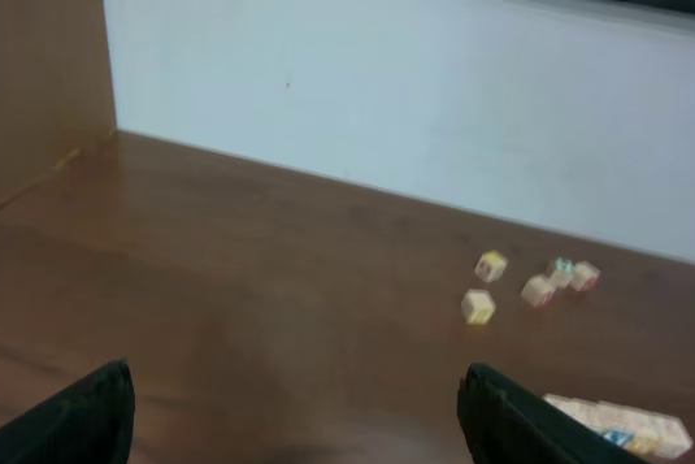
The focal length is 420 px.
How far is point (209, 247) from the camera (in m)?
0.632
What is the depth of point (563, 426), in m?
0.064
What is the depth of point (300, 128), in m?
0.801
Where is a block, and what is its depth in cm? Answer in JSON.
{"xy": [478, 304], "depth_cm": 56.6}
